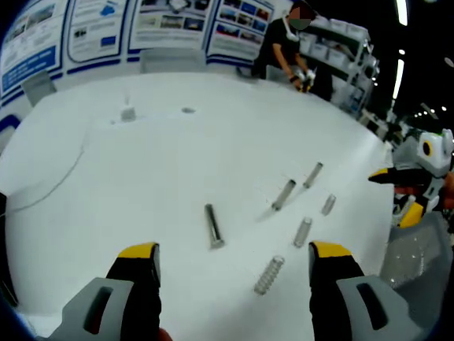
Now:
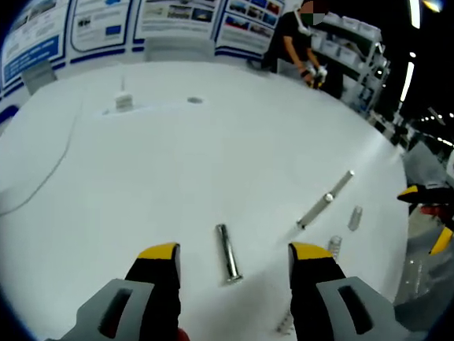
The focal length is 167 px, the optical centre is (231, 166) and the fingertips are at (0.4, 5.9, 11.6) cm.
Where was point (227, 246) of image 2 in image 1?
[213, 219]
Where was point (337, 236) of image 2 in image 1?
[308, 217]
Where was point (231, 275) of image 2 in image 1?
[216, 240]
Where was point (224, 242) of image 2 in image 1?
[211, 218]
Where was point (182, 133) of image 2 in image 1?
[179, 139]
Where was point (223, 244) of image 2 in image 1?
[210, 219]
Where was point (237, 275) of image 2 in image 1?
[220, 240]
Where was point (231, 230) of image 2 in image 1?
[217, 209]
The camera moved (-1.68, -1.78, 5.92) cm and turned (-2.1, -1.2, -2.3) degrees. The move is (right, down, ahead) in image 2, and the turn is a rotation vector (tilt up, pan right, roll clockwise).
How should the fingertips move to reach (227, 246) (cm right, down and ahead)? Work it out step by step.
Match in image 1: (213, 219)
Lens distortion: too large to triangulate
Estimated depth: about 14.5 cm
Right of the camera: about -0.4 cm
Down from the camera: about 7.4 cm
Offset = (right, down, depth) - fingertips = (-0.4, 7.4, 14.5) - (0.4, 5.9, 11.6) = (-0.8, 1.5, 2.9) cm
Between the fingers? no
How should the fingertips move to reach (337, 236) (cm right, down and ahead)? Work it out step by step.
Match in image 1: (308, 217)
Lens distortion: too large to triangulate
Estimated depth: about 17.7 cm
Right of the camera: about 14.1 cm
Down from the camera: about 9.3 cm
Offset = (right, down, depth) - fingertips = (14.1, 9.3, 17.7) - (0.4, 5.9, 11.6) = (13.7, 3.4, 6.1) cm
Between the fingers? no
